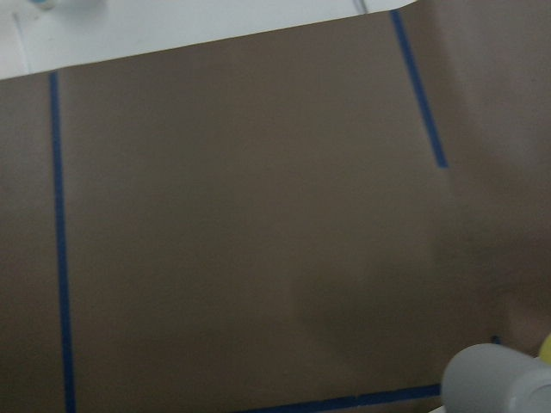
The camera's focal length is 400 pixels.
point <297, 397> distance from viewpoint (centimetres): 36.7
point <331, 220> camera distance (centimetres): 40.3
point <506, 24> to point <26, 268> straight line (centimetres): 57.8
point <300, 370> range from camera (centimetres): 37.2
